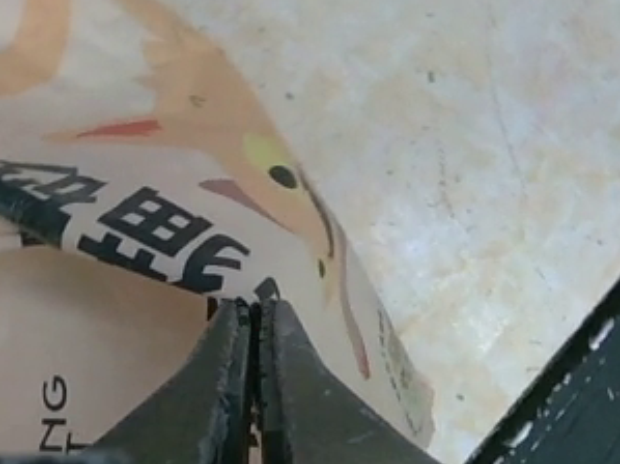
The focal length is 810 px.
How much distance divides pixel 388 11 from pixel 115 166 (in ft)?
0.769

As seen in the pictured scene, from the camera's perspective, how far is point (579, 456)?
38.8 cm

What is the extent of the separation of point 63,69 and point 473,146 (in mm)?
230

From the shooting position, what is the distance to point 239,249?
154 millimetres

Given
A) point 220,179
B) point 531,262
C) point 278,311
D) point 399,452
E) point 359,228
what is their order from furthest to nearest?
point 531,262 > point 359,228 > point 220,179 > point 278,311 > point 399,452

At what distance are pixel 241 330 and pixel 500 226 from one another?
27.8 cm

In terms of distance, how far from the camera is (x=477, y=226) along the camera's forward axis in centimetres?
38.3

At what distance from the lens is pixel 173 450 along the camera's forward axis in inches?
3.18

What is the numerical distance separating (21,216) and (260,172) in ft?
0.184

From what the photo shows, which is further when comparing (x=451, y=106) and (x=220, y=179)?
(x=451, y=106)

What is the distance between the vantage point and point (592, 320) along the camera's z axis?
0.399m

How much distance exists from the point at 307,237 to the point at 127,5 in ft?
0.284

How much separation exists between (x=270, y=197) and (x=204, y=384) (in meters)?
0.086

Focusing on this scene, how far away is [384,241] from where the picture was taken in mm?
369

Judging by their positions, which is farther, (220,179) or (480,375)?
(480,375)

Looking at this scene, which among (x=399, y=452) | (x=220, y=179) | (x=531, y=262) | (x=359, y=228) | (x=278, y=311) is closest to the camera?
(x=399, y=452)

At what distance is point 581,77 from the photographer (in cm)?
40.5

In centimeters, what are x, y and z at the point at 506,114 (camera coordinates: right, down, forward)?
(9.3, -5.6, 39.2)

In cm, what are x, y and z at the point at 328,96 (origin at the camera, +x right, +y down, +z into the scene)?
(0.8, -6.1, 36.6)

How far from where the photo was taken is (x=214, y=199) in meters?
0.168

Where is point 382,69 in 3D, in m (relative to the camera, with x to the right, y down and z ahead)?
(0.033, -0.075, 0.375)

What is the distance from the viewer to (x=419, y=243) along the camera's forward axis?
37.4 centimetres

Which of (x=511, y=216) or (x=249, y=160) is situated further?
(x=511, y=216)
